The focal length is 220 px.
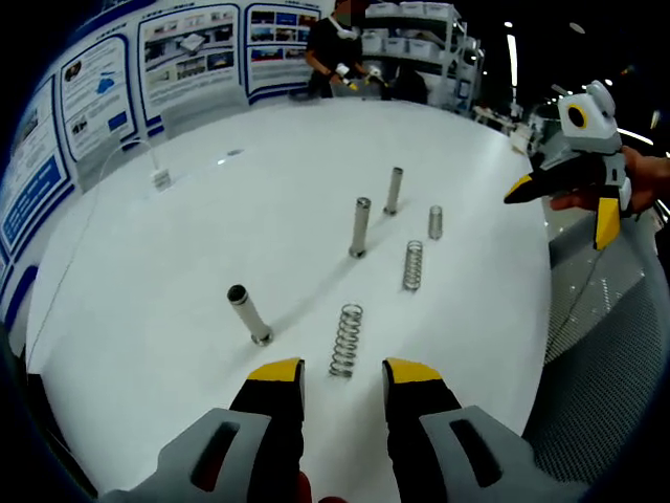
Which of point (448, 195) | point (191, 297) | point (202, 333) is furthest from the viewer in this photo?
point (448, 195)

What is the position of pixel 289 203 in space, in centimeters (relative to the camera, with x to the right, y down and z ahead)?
(-6.2, -6.6, 26.7)

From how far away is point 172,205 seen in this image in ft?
0.881

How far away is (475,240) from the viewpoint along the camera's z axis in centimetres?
23.5

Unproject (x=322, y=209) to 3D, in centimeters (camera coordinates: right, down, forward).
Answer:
(-2.0, -5.7, 26.0)

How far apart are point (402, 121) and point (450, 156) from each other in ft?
1.188

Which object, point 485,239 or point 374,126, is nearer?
point 485,239

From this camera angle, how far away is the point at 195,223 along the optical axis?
0.238 m

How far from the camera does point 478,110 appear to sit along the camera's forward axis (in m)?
3.651

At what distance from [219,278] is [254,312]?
0.091 meters

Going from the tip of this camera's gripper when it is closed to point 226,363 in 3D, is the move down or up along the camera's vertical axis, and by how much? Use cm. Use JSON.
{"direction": "down", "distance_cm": 1.9}

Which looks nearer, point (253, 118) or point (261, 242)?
point (261, 242)

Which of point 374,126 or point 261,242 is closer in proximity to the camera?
point 261,242

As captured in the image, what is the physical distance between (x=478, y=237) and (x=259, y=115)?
88.1 cm

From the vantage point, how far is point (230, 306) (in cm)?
16.6

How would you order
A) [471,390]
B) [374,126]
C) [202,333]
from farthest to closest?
[374,126] → [202,333] → [471,390]

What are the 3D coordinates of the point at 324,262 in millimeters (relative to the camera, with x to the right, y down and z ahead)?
(-14, 5, 203)

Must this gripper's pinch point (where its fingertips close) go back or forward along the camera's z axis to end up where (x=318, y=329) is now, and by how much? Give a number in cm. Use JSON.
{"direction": "forward", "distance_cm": 4.2}

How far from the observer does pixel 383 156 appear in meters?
0.392

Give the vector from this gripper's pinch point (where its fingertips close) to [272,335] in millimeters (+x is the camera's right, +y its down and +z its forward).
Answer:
(-53, 0, 36)

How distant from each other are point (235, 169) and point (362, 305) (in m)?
0.330

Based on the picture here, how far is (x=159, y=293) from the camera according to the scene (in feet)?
0.542

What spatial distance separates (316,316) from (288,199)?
0.553ft

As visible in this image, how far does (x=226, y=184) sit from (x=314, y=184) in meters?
0.143

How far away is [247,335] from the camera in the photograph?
0.491 ft

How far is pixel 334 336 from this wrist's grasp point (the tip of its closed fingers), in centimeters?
4.0

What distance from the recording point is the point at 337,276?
193 mm
